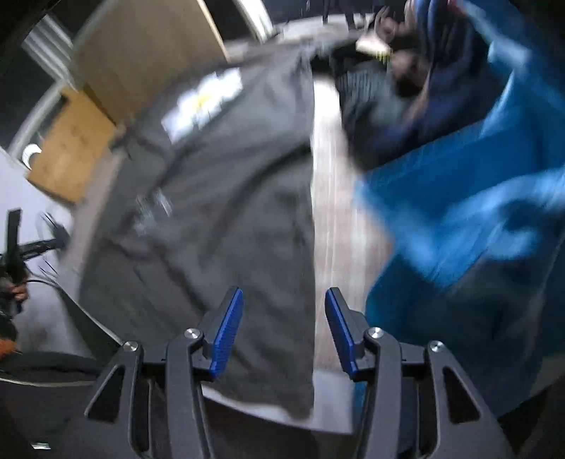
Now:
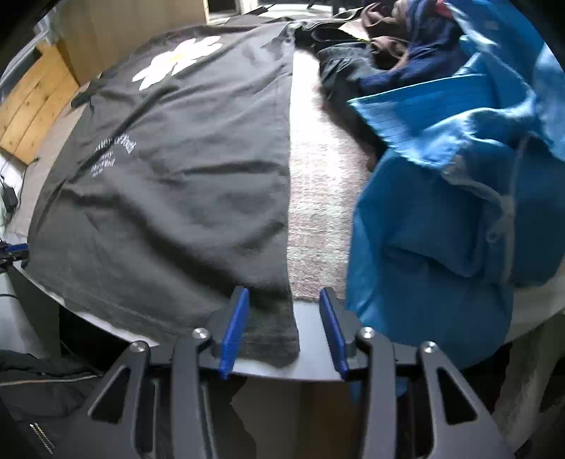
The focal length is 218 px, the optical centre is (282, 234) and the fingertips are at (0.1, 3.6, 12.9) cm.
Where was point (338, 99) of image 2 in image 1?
[360, 143]
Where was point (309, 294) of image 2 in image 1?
[328, 363]
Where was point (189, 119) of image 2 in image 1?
[218, 176]
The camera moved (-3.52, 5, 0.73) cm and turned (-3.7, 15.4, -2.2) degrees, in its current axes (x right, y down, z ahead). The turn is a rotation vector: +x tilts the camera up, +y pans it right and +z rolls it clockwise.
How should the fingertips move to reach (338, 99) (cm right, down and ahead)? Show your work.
In image 1: (360, 143)
Lens distortion: too large to triangulate
Depth ≈ 23.2 cm
Right of the camera ≈ 7.1 cm
Down from the camera ≈ -17.1 cm
Offset = (right, down, depth) - fingertips = (7.1, -17.1, 23.2) - (0.1, 3.6, 12.9) = (7.0, -20.7, 10.3) cm
Would the fingertips close on that exact spot? no
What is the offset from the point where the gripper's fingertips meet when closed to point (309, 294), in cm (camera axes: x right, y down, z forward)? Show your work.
In image 1: (328, 363)
Lens distortion: too large to triangulate
Depth ≈ 18.1 cm
Right of the camera ≈ 2.3 cm
Down from the camera ≈ 5.2 cm
Offset = (right, down, depth) - fingertips = (2.3, 5.2, 18.1) - (0.1, 3.6, 12.9) = (2.2, 1.6, 5.2) cm
Would the fingertips close on that exact spot? no
